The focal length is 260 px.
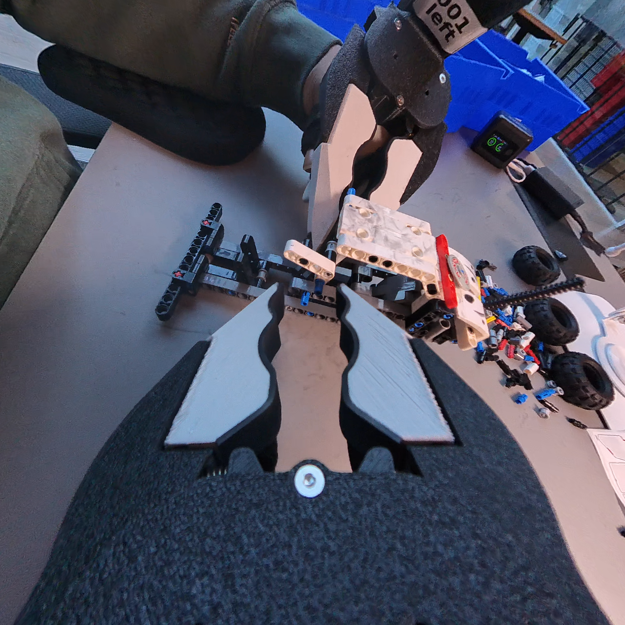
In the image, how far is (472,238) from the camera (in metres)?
0.344

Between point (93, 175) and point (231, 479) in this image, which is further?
point (93, 175)

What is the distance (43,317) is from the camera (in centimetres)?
14.4

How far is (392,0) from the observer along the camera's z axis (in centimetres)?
16.2

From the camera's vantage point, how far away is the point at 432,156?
0.603 ft

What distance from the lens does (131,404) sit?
0.461 feet

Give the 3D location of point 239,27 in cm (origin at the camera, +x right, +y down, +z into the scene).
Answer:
(-5.7, -22.2, 20.4)

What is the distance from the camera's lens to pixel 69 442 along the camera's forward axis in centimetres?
12.5

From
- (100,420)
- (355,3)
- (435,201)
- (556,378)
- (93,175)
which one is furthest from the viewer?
(355,3)

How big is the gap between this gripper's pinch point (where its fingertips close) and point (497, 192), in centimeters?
46.3

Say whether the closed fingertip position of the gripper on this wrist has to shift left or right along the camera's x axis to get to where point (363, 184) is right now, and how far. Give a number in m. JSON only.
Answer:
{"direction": "right", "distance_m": 0.037}

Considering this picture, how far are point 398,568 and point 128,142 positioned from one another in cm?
30.5

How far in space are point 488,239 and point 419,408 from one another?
377mm

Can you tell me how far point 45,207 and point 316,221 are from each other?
0.171 meters

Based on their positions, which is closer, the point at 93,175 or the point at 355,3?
the point at 93,175

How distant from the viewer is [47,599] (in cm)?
4.1

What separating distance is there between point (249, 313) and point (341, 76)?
150 millimetres

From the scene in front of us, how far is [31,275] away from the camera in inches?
5.94

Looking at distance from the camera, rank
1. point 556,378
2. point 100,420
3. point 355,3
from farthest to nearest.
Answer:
point 355,3, point 556,378, point 100,420

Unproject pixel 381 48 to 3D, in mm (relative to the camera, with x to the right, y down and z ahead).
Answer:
(41, -157, 156)

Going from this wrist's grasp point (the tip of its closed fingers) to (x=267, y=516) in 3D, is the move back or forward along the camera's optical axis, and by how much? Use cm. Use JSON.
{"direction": "back", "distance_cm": 10.6}

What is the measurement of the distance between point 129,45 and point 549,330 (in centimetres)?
46.1

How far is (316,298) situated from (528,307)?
26.0 centimetres

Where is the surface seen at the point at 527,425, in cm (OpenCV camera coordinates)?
(18.8, 9.9, 23.0)

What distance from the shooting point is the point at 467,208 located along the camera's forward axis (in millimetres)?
376

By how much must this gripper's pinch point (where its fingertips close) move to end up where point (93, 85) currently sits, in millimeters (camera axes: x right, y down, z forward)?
(-178, -171, 61)

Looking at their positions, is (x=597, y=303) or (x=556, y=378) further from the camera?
(x=597, y=303)
